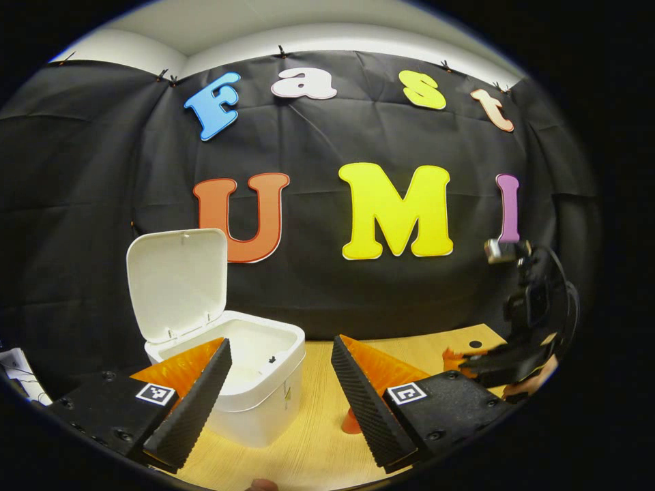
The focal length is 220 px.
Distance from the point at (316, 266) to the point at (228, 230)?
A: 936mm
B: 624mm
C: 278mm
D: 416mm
C: 278mm
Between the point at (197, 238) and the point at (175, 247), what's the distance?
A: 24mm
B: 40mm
B: 40mm
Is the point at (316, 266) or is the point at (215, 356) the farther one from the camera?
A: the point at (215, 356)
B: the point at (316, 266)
B: the point at (316, 266)
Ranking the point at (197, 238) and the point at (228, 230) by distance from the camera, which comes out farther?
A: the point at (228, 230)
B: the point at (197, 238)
A: the point at (228, 230)
